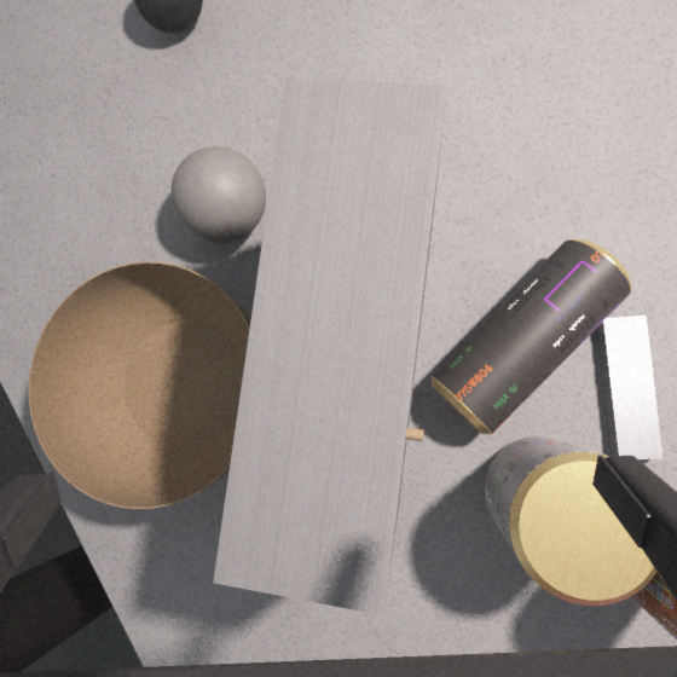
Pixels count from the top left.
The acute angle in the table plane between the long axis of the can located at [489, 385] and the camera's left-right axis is 45°.
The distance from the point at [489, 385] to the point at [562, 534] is 0.097 m.
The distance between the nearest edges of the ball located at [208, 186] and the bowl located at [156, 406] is 0.031 m.
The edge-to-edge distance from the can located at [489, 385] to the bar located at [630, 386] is 0.004 m.
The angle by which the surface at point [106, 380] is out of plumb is 44°.
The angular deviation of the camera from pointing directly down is 10°.
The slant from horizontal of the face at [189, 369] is 0°.
